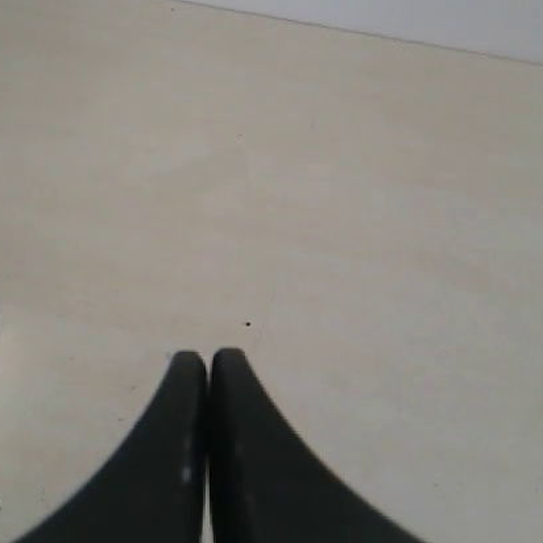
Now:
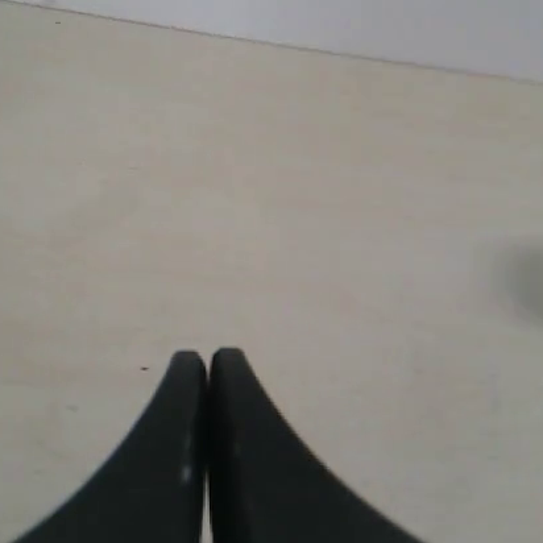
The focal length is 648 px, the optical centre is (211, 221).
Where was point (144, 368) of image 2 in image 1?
[246, 323]
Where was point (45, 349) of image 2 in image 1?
[135, 294]
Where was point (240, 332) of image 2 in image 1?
[349, 295]
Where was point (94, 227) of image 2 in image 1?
[193, 184]
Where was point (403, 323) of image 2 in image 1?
[531, 307]
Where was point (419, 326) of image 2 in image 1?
out of view
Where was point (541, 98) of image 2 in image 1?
out of view
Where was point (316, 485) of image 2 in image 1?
on the gripper
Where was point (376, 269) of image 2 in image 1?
[496, 251]
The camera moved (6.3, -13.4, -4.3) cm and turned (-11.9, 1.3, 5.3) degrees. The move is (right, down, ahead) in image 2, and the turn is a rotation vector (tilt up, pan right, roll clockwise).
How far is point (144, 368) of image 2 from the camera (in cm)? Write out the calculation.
Match in image 1: (246, 323)
Lens distortion: small
Corrected for the turn = (246, 323) rotated by (11.9, -1.3, -5.3) degrees = (234, 185)
Parallax in y = 185 - 368 = -183 px
Pixels from centre = 185 - 221 = -36 px
Depth = (focal length × move down - pixels from centre × move ahead) / parallax = (648 × (-13.4) - (-36) × (-4.3)) / (-183) = (-8683.2 - 154.8) / (-183) = -8838 / (-183) = 48.3 cm
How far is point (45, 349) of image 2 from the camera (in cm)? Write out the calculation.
Match in image 1: (135, 294)
Lens distortion: small
Corrected for the turn = (135, 294) rotated by (11.9, -1.3, -5.3) degrees = (121, 167)
Parallax in y = 167 - 349 = -182 px
Pixels from centre = 167 - 221 = -54 px
Depth = (focal length × move down - pixels from centre × move ahead) / parallax = (648 × (-13.4) - (-54) × (-4.3)) / (-182) = (-8683.2 - 232.2) / (-182) = -8915.4 / (-182) = 49.0 cm
